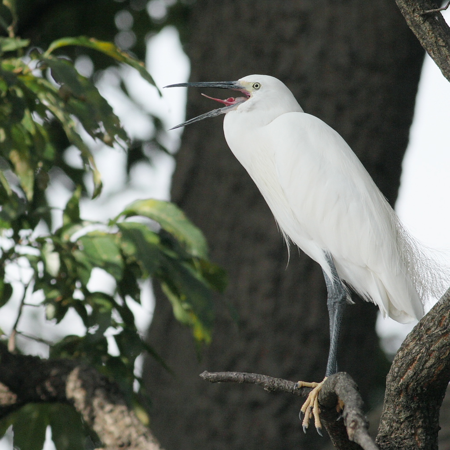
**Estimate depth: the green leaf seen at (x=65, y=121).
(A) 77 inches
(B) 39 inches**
B

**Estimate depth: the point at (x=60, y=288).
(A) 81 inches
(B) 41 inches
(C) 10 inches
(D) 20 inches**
B

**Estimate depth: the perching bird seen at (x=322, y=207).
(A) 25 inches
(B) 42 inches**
B

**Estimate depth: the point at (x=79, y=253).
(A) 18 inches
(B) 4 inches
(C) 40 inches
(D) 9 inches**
C

